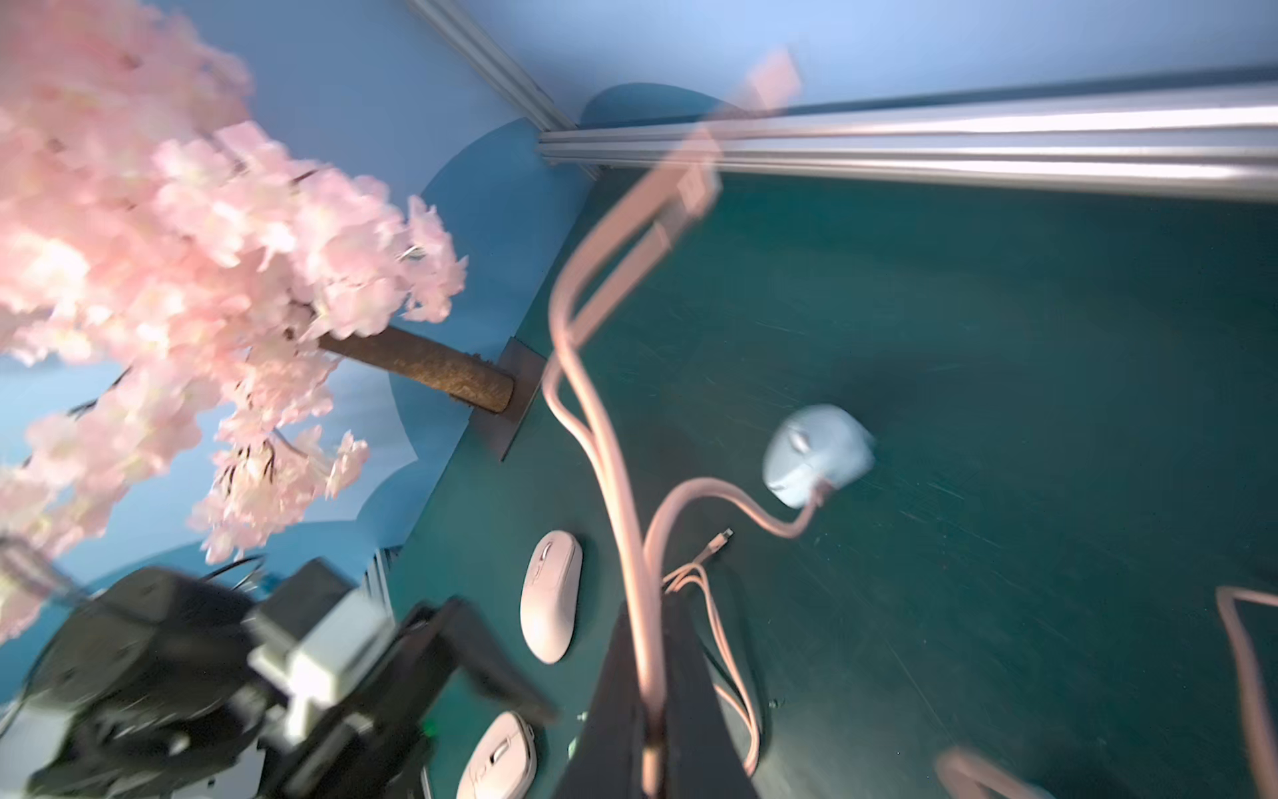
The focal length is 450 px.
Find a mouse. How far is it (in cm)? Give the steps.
Pixel: (548, 606)
Edge pixels: (522, 593), (576, 599)
Span in the image = √((576 - 522)² + (599 - 593)²) = 54 px
True span ≈ 5.6 cm
Depth = focal length · true span / span in the image = 450 · 5.6 / 54 = 46.7 cm
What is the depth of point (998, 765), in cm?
22.7
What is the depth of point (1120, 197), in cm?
27.6
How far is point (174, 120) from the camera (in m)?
0.327
